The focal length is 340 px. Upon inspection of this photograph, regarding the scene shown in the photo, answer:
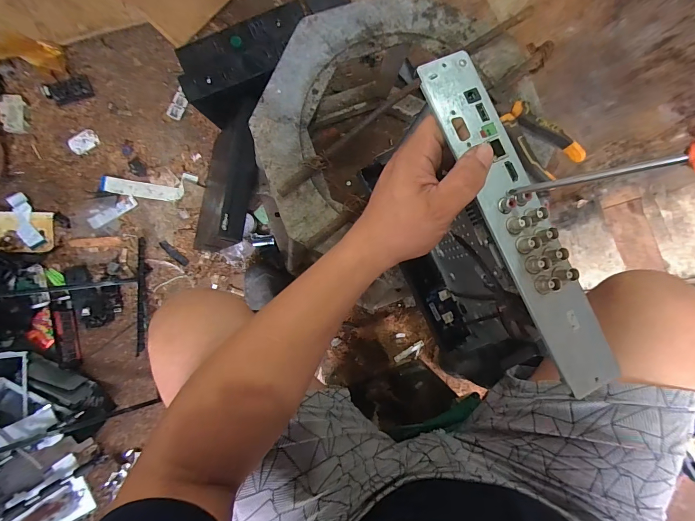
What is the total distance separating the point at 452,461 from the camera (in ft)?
1.27

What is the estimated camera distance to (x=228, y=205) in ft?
1.92

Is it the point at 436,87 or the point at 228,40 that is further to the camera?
the point at 228,40

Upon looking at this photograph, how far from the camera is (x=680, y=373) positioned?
346 millimetres

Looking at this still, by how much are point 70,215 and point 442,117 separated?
855 mm

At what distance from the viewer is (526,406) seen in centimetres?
41.7

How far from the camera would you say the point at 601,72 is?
581 mm

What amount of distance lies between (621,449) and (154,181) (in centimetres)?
93.2

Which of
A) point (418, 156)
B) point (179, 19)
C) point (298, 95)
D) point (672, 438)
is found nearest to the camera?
point (418, 156)

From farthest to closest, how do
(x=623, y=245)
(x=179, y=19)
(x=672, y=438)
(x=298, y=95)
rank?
(x=179, y=19), (x=623, y=245), (x=298, y=95), (x=672, y=438)

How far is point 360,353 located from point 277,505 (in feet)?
1.67

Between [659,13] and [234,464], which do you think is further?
[659,13]

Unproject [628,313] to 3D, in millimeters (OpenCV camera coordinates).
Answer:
(308, 58, 372)

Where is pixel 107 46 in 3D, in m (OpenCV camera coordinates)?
(-0.553, -0.492, 0.781)

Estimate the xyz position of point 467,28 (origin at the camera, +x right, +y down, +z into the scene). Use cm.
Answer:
(16.9, -32.7, 47.9)

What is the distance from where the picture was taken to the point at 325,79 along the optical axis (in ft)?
1.54

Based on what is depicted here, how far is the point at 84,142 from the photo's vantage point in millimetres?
780

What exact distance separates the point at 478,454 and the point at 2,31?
1227 mm

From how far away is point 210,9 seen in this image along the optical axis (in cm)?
79.9

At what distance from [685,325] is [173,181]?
91.4 cm

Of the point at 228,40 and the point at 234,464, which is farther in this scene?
the point at 228,40

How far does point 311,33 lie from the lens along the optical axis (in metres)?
0.47

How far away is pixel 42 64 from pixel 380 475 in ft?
3.46
